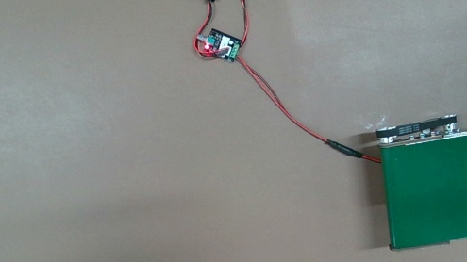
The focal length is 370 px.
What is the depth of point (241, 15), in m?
0.545
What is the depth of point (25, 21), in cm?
55.9
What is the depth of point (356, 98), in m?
0.560
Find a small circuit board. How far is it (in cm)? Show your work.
Position in the image: (224, 42)
Endpoints: (206, 39), (237, 51)
Size in pixels = √((237 − 206)² + (51 − 39)²) = 33 px
True size ≈ 4.9 cm
Depth = focal length × true size ÷ size in pixels = 370 × 4.9 ÷ 33 = 54.9 cm
